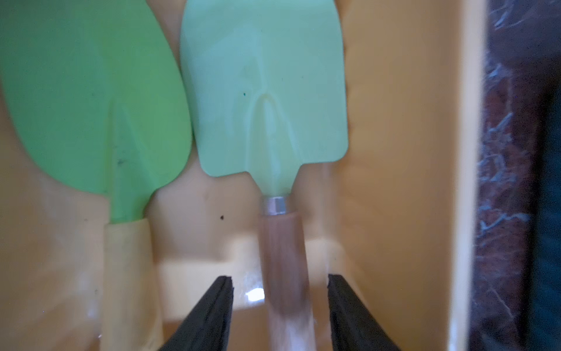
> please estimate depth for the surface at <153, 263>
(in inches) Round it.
4 in
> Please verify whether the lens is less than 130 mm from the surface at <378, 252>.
yes
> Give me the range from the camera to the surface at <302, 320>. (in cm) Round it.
9 cm
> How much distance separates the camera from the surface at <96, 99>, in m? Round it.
0.08 m
